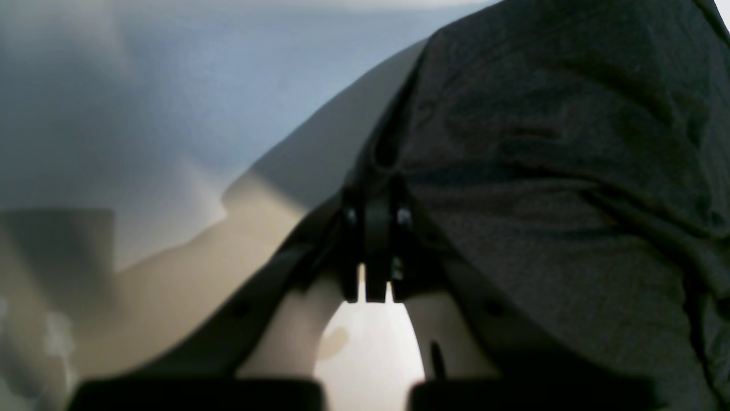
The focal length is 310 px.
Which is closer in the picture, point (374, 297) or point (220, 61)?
point (374, 297)

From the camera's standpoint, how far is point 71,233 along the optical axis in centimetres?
11.7

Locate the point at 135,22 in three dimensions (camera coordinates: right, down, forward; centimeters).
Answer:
(-9.4, -7.4, 12.1)

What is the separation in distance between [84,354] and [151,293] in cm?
3.3

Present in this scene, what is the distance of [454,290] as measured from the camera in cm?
6.4

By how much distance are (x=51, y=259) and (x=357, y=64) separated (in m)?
0.148

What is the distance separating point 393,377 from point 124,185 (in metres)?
0.152

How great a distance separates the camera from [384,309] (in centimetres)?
15.7

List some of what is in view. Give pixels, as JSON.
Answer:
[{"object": "t-shirt", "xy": [571, 171]}]

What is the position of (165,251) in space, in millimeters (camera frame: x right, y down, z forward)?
(-85, 18, 127)

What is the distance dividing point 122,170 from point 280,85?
7.2cm

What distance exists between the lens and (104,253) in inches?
4.77

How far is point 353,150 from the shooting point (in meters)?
0.146

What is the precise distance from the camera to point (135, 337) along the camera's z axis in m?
0.125

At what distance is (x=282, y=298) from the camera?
0.205 feet

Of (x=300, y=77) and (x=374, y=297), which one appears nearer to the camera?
(x=374, y=297)

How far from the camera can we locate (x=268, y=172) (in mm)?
138

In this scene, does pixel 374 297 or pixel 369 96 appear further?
pixel 369 96
